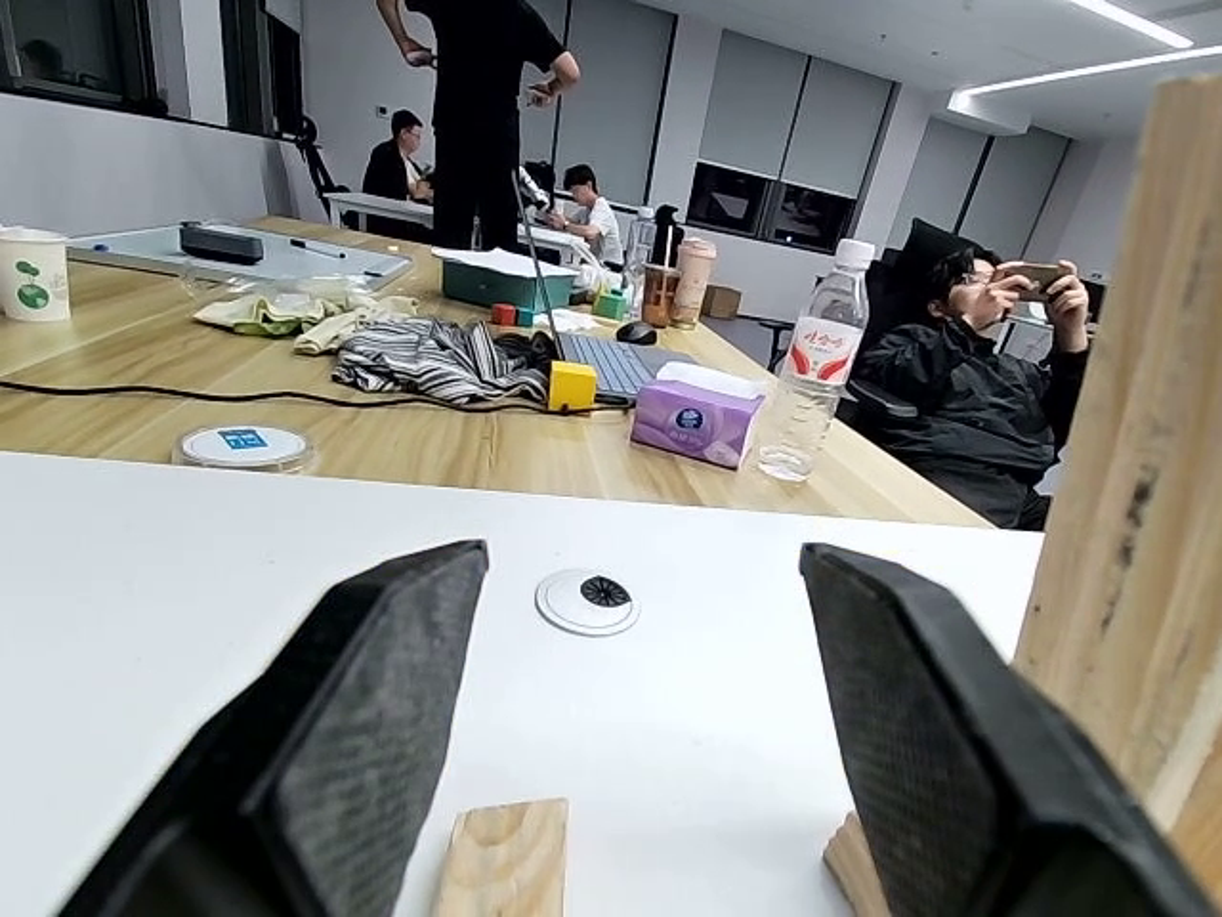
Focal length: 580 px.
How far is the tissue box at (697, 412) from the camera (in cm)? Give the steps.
Actual span ≈ 12.0 cm
Opposite edges: (638, 396), (752, 428)
Span in the image = √((752 - 638)² + (428 - 396)²) = 118 px
Distance from the camera = focal length · actual span / span in the image = 580 · 12.0 / 118 = 59.0 cm
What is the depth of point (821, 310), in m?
0.536
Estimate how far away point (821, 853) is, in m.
0.218
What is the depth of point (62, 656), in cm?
22.8
